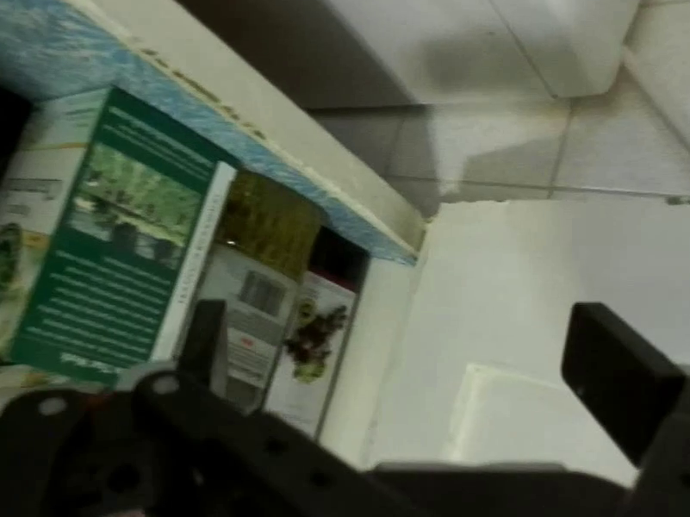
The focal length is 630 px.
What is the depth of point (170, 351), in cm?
27.5
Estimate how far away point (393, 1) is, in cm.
30.3
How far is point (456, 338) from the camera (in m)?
0.29
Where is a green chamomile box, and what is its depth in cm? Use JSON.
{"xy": [86, 262], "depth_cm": 24.6}
